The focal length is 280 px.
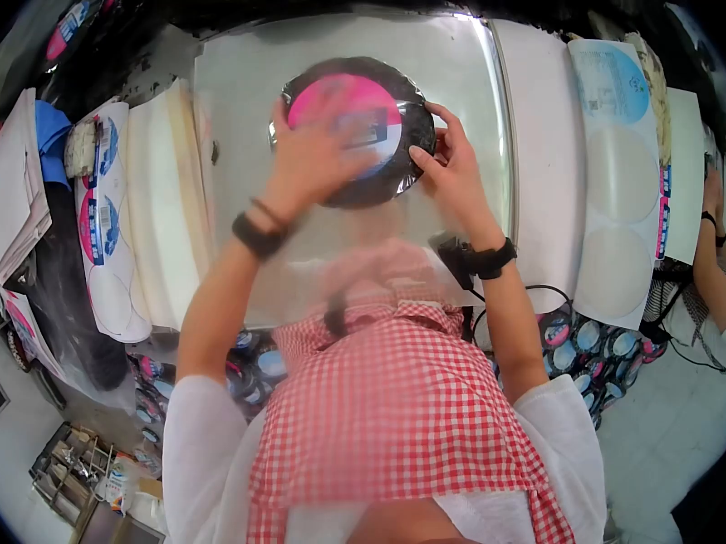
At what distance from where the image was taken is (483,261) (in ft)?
1.024

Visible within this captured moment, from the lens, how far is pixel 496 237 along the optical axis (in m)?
0.288

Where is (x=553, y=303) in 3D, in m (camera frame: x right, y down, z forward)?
(0.322, 0.051, 0.390)

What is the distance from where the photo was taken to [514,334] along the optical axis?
29.5 centimetres

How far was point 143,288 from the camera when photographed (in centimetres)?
40.4

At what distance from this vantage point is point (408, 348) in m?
0.238

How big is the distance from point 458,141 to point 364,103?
114 millimetres

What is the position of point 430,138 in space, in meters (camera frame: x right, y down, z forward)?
(0.082, -0.161, 0.303)

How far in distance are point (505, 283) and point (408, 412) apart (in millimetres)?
198

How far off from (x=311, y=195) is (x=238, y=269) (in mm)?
111

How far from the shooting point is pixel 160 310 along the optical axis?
417 millimetres

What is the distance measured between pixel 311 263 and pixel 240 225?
0.853 ft

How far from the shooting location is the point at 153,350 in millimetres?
586

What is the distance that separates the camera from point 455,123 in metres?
0.276

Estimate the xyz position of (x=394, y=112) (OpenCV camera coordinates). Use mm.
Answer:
(38, -185, 287)

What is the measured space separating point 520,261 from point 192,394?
0.464 m

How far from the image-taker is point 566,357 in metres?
1.080
